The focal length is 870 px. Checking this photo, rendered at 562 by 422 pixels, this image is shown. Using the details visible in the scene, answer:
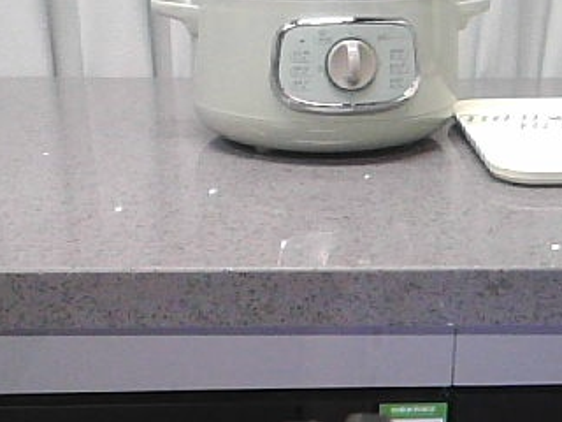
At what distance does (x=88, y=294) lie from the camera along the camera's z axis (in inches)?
20.70

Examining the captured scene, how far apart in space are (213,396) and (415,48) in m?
0.330

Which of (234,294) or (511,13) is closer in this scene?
(234,294)

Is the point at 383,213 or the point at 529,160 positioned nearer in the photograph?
the point at 383,213

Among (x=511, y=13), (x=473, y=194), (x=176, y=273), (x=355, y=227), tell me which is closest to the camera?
(x=176, y=273)

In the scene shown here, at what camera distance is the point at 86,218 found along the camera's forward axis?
2.000ft

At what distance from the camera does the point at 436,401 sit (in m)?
0.556

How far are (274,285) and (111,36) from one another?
68.4 centimetres

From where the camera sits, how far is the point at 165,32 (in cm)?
112.0

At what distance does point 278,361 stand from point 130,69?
2.212ft

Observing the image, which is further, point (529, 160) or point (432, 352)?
point (529, 160)

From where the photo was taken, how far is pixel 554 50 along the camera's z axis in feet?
3.622

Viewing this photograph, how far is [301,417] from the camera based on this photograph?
22.04 inches

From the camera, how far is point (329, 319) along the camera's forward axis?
0.529 meters

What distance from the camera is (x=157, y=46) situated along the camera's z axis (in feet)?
3.697

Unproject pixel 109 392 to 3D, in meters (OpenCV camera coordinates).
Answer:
(-0.109, 0.116, 0.556)

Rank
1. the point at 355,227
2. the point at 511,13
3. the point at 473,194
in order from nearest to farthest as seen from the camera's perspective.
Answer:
the point at 355,227, the point at 473,194, the point at 511,13

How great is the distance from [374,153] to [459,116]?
121mm

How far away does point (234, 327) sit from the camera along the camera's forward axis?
532 millimetres

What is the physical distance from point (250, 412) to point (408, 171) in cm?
24.9

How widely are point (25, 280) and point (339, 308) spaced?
18.7 centimetres

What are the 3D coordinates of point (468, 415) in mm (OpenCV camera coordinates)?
(123, 134, 560)

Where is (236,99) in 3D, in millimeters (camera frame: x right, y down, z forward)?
(-37, -92, 727)
